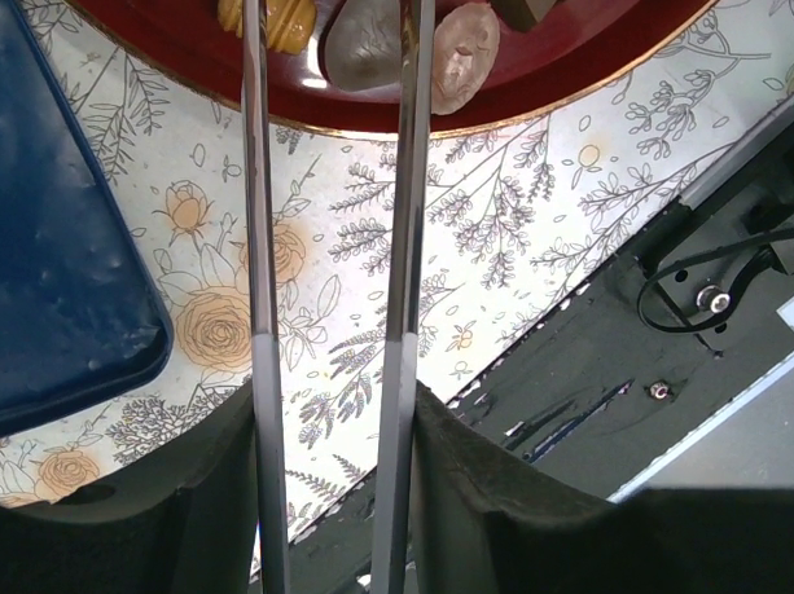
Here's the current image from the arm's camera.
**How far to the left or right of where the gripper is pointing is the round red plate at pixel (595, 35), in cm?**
right: 9.5

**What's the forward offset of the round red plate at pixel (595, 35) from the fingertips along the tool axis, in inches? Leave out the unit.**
5.1

